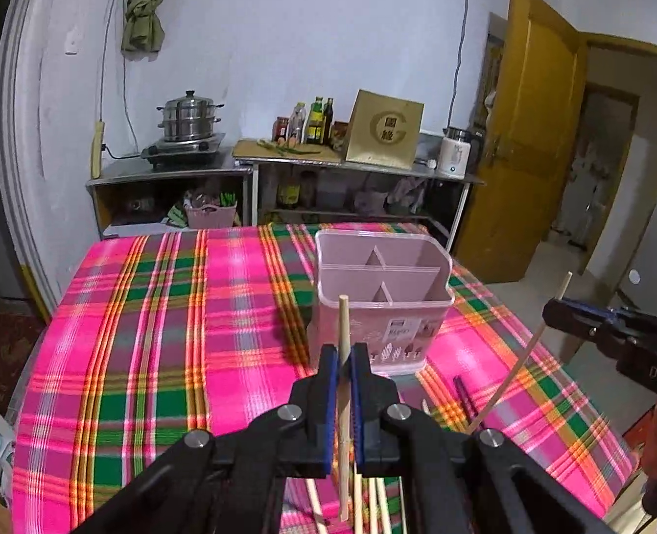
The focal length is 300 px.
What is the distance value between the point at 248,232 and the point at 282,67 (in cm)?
114.8

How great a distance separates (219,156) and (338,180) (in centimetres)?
63.1

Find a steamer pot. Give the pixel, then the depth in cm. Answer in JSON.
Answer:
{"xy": [188, 117], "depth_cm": 104.8}

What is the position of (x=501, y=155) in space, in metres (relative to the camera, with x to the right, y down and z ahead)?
(0.919, -0.609, 1.343)

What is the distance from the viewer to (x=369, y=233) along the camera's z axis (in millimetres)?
352

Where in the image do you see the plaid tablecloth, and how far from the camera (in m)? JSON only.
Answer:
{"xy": [151, 328], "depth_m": 0.352}

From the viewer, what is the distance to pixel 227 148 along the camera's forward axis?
1.368 meters

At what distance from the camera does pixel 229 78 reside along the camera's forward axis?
1249mm

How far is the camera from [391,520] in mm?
193

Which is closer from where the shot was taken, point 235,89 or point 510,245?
point 235,89

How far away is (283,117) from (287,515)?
159.0 cm

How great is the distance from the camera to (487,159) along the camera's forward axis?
1341mm

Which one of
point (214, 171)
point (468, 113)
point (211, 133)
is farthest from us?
point (468, 113)

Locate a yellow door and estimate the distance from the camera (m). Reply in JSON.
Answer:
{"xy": [523, 133], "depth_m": 1.295}

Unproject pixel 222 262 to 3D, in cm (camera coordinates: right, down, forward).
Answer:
(-18.6, -0.9, 50.9)

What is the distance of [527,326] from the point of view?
60.27 inches

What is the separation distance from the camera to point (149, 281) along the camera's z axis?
17.18 inches

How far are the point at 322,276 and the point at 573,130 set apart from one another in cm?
213.4

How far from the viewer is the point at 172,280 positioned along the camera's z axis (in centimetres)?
44.6

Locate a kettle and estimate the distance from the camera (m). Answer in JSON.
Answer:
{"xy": [457, 155], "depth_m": 1.236}

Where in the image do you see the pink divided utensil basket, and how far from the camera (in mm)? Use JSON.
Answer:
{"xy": [410, 324], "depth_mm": 306}

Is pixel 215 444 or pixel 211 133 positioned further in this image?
pixel 211 133

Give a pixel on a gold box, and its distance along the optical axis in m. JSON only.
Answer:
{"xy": [384, 128], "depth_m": 1.127}
